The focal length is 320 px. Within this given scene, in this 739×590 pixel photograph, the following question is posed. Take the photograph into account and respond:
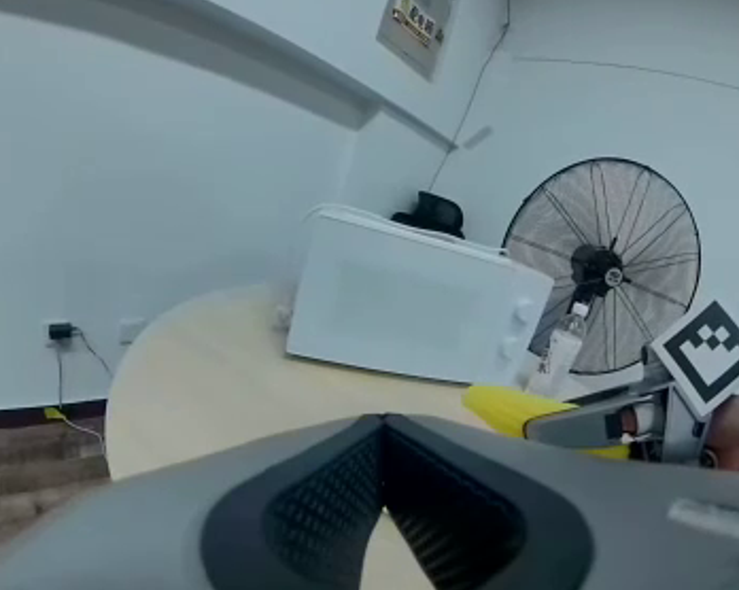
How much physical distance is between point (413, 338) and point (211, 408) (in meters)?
0.336

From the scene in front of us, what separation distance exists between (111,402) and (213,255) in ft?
2.985

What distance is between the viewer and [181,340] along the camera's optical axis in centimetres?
49.6

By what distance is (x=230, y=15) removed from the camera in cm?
70.5

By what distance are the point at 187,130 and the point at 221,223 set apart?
1.169 ft

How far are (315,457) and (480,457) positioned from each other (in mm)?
45

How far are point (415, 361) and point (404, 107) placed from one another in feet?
3.999

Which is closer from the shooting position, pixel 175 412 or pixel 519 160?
pixel 175 412

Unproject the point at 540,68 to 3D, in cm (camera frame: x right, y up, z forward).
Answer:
(97.2, 126.1, 141.9)

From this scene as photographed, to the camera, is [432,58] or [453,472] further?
[432,58]

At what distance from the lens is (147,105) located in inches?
30.12

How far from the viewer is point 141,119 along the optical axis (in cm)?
77.2

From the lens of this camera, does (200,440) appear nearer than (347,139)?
Yes

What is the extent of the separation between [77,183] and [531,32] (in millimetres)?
2311

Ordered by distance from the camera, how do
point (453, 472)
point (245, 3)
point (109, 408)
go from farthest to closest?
point (245, 3) → point (109, 408) → point (453, 472)

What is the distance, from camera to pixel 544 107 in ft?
4.713

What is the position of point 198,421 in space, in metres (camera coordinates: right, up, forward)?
(-0.207, -0.157, 0.356)

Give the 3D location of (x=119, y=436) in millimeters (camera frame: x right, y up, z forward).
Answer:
(-270, -160, 289)

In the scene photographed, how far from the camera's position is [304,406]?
1.468ft

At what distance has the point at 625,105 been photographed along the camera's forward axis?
1185 mm

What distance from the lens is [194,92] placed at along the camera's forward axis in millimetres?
842

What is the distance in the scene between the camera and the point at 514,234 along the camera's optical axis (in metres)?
1.185

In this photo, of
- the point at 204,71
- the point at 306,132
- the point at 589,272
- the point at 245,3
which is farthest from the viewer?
the point at 306,132
